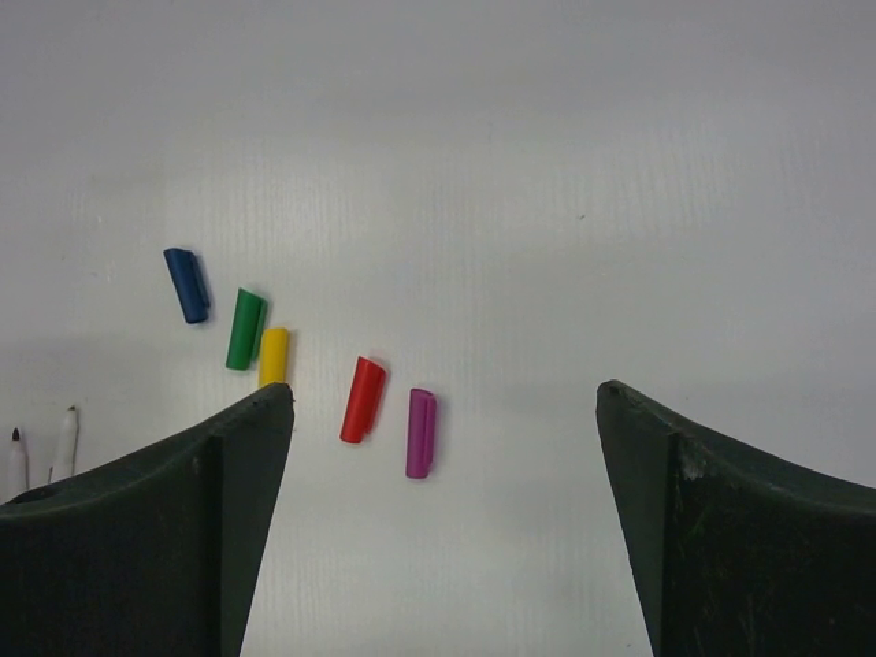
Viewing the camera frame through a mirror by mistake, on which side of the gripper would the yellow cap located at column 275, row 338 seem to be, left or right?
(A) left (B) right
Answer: B
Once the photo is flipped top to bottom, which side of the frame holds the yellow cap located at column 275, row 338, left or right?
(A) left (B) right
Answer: A
